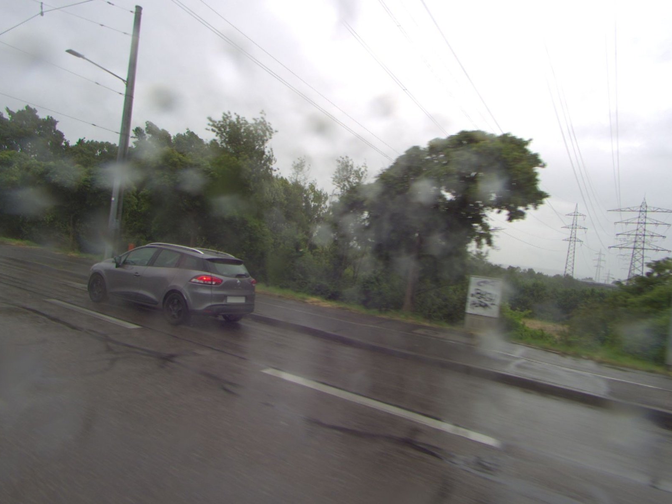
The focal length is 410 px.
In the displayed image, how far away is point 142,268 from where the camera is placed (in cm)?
840

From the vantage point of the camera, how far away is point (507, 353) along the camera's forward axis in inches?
336

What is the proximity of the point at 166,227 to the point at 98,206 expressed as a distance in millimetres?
5674

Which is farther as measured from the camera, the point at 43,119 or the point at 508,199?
the point at 43,119

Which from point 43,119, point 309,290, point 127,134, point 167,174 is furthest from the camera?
point 43,119

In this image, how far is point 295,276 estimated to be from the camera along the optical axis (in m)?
17.1

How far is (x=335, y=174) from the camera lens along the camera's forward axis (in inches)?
856

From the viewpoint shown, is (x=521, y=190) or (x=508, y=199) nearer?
(x=508, y=199)

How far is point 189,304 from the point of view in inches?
296

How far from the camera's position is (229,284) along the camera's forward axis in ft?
24.3

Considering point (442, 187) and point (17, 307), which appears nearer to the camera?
point (17, 307)

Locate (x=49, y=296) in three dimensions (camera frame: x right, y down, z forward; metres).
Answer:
(-6.14, 0.92, 8.74)

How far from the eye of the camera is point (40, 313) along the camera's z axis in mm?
7053

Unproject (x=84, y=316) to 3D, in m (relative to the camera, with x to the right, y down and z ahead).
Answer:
(-4.55, 1.12, 7.37)

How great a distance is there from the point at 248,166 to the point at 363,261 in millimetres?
7467

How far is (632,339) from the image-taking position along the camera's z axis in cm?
1250

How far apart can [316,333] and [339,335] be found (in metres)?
0.55

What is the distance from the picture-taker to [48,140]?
43.3 meters

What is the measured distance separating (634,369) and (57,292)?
1272cm

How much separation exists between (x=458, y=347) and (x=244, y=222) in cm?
1062

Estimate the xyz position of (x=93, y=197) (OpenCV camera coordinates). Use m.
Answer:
(-11.75, -2.55, 19.88)

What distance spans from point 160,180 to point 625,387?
13.8 metres

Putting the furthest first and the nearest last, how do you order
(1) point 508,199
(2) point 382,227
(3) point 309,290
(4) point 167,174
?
(3) point 309,290
(4) point 167,174
(2) point 382,227
(1) point 508,199
